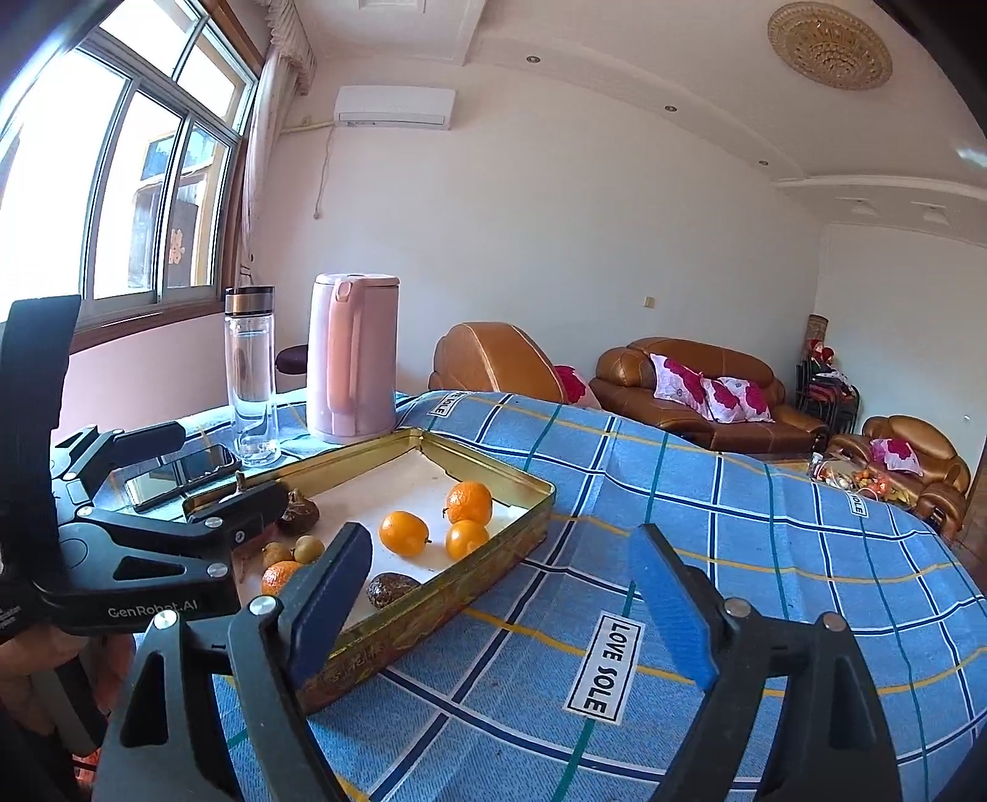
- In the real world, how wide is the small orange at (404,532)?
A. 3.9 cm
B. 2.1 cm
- A
